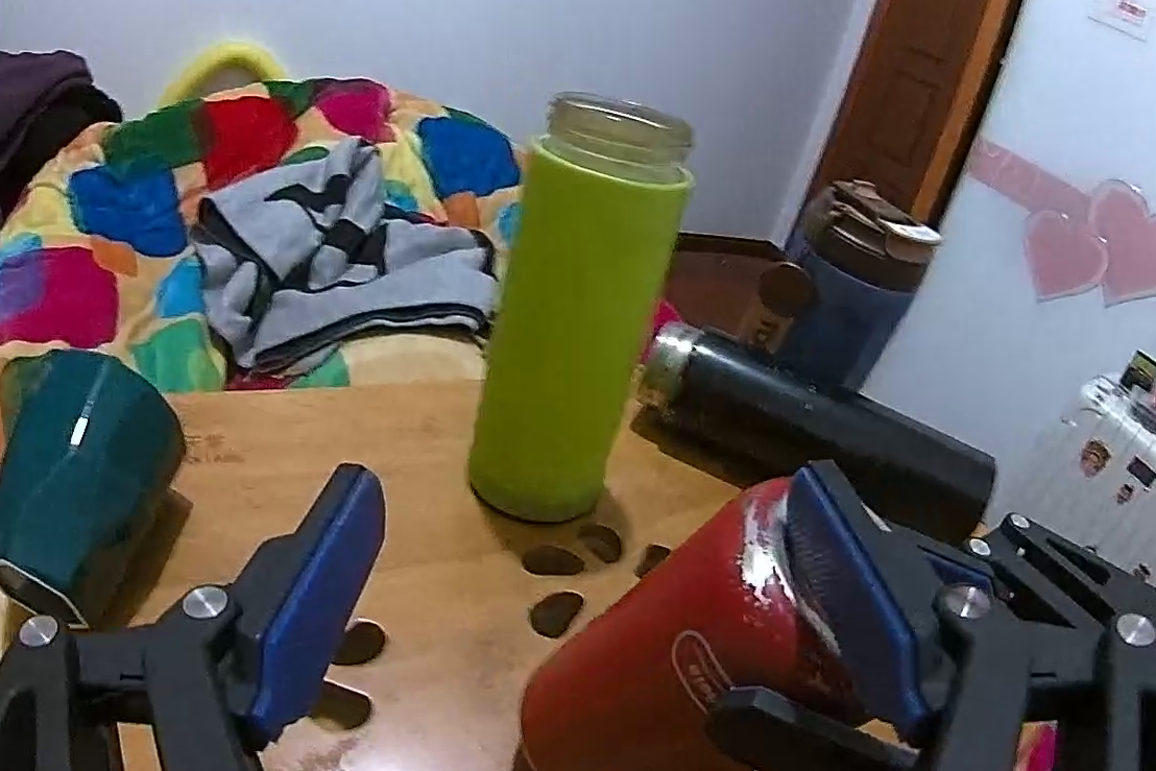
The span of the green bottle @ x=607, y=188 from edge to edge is 6 cm.
